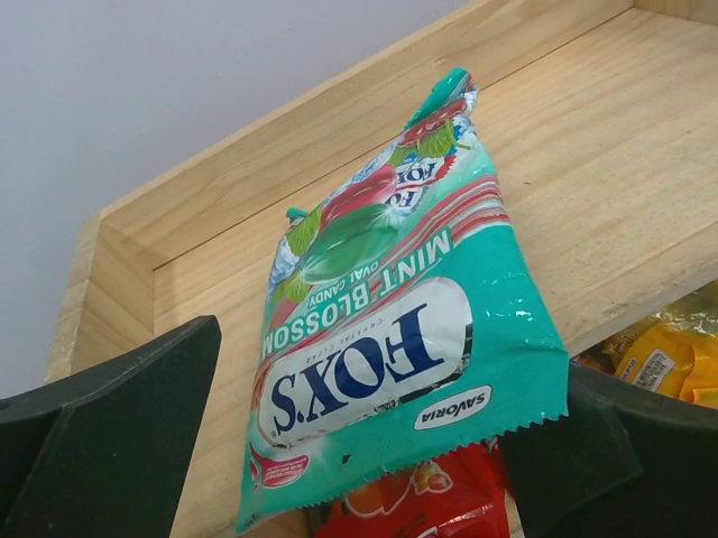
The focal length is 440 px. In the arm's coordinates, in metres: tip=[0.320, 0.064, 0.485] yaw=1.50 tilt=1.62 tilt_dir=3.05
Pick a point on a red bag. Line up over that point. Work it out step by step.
Red bag: at (426, 506)
Going straight down, the gripper lands at: (442, 486)
Error right in the picture ≈ -0.010 m
Error up in the picture ≈ -0.012 m
Picture right, in the arm's axes = (cos(yaw), sin(yaw)) = (cos(1.50), sin(1.50)) = (0.071, 0.997)
Picture up, in the arm's axes = (-sin(yaw), cos(yaw)) = (-0.997, 0.071)
Move = error right × picture right + error up × picture up = -0.010 × (0.071, 0.997) + (-0.012) × (-0.997, 0.071) = (0.011, -0.011) m
New position = tip + move = (0.320, 0.064) + (0.011, -0.011) = (0.331, 0.053) m
Distance to move = √(0.011² + (-0.011)²) = 0.016 m
Lined up already (within 0.02 m)? 0.016 < 0.02, so yes
